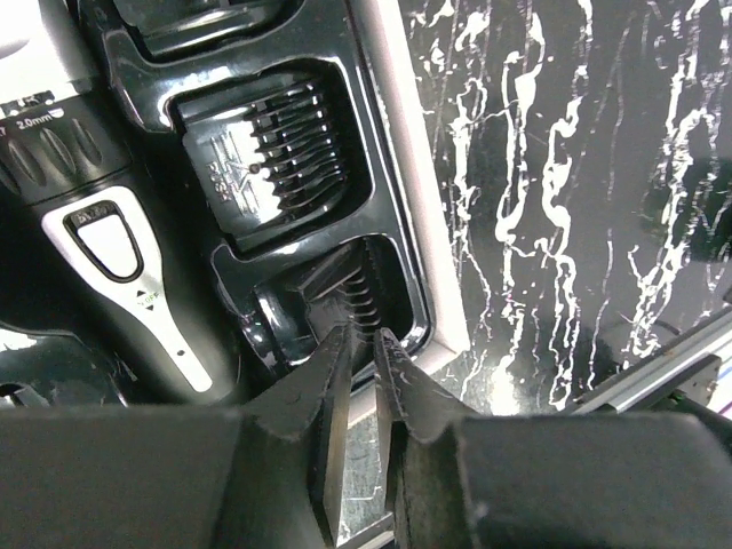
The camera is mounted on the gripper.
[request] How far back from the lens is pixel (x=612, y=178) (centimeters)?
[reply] 30.3
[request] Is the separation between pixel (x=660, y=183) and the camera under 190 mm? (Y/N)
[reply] N
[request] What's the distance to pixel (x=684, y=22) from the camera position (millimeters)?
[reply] 286
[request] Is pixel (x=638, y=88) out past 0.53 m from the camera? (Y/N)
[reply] N
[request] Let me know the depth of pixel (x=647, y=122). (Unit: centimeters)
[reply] 30.2
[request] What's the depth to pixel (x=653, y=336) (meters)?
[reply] 0.408
